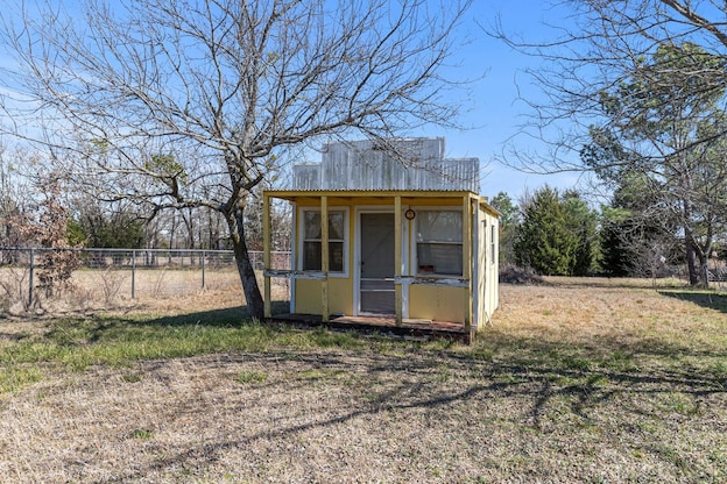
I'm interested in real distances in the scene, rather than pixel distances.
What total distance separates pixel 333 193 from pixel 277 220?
16.6 meters

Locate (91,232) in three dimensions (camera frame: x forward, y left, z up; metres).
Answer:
(23.56, 12.83, 0.47)

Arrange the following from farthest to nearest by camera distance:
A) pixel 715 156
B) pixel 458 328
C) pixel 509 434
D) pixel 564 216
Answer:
pixel 564 216 → pixel 458 328 → pixel 715 156 → pixel 509 434

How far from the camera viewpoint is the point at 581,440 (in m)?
3.63

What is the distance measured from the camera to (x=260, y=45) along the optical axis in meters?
7.29

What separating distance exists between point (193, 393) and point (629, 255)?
23.7m

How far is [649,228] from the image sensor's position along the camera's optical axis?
73.6 feet

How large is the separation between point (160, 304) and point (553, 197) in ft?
61.2

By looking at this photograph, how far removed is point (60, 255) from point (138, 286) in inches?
75.0

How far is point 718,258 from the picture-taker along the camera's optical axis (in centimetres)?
2115

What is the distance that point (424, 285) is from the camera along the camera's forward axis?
829 cm

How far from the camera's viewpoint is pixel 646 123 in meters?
5.21

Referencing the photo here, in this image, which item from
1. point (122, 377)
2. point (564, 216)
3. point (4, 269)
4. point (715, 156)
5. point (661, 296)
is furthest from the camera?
point (564, 216)

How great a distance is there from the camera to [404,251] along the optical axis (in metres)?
8.15

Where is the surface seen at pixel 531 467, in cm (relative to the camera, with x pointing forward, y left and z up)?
(322, -108, -145)

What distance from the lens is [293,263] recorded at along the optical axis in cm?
880

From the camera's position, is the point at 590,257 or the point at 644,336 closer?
the point at 644,336

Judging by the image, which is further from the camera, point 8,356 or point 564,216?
point 564,216

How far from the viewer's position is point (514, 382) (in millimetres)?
5122

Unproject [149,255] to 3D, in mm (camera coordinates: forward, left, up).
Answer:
(13129, 5615, -351)

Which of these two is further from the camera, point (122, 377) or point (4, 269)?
point (4, 269)

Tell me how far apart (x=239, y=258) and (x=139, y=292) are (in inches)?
197

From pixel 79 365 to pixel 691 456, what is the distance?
19.5 ft
